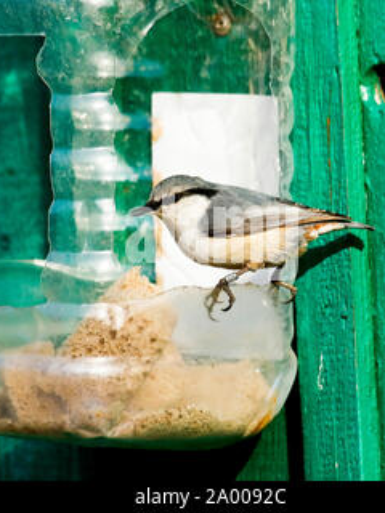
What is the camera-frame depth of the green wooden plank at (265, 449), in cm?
227.5
